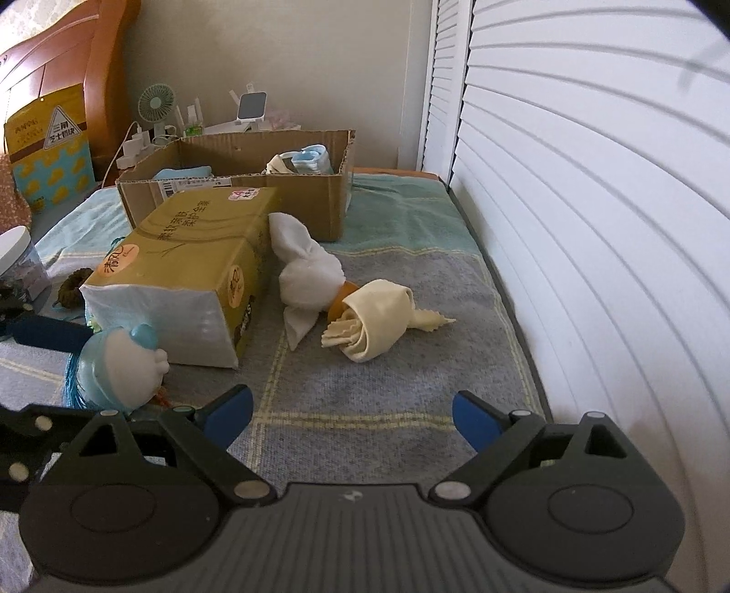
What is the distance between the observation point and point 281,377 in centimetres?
18.3

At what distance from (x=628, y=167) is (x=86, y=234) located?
505 mm

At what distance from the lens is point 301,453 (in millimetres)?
150

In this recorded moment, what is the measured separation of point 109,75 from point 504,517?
42.71 inches

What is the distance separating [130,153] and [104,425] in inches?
36.51

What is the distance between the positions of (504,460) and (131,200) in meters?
0.35

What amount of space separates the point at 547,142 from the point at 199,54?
99.5cm

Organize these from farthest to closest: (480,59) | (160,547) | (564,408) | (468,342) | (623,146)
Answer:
(480,59), (468,342), (564,408), (623,146), (160,547)

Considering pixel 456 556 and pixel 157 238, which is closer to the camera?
pixel 456 556

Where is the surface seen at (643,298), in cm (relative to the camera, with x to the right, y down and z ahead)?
(12.4, -0.7, 10.6)

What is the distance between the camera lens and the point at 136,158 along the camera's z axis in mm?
699

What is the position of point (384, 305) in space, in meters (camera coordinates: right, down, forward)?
(0.016, -0.004, 0.176)

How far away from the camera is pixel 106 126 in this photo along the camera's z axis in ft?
2.06

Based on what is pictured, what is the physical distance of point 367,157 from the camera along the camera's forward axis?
0.93 metres

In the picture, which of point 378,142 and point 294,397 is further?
point 378,142

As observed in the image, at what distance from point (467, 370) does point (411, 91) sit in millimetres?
866

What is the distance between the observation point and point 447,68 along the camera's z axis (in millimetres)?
546

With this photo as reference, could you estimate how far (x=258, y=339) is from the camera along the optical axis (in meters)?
0.20

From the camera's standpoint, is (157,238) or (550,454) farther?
(157,238)

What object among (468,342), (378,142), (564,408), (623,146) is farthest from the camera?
(378,142)

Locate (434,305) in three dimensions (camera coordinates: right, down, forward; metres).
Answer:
(0.054, -0.006, 0.221)

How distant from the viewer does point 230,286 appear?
166 millimetres

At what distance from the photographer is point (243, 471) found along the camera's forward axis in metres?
0.06
